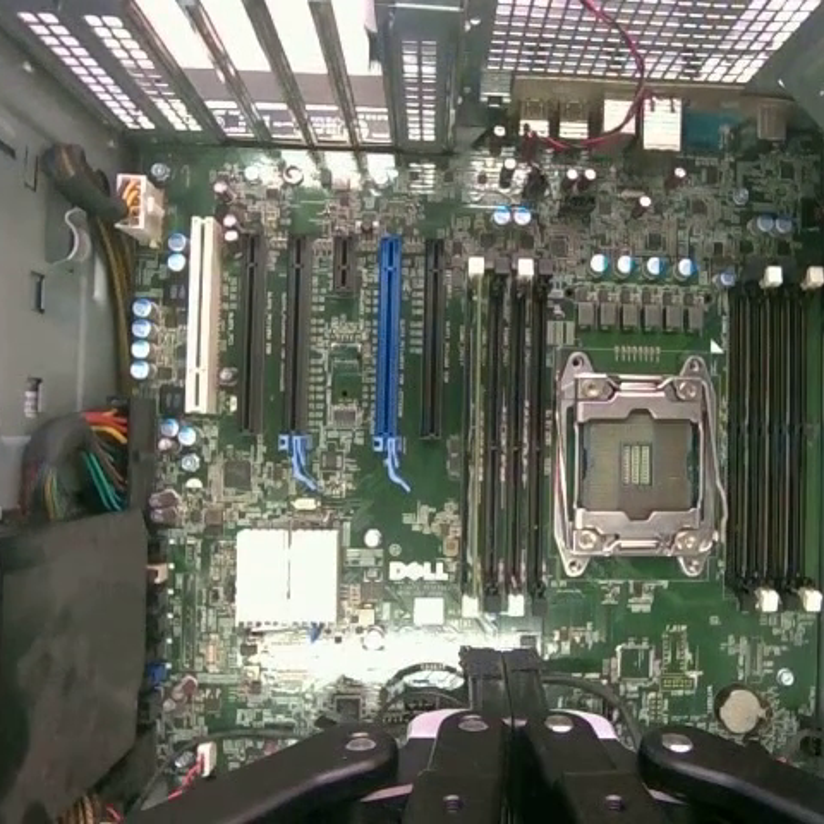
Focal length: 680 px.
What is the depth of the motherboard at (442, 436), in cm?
31.9
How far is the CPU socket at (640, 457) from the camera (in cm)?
31.7
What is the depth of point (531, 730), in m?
0.101
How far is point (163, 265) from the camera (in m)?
0.309
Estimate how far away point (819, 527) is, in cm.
32.5
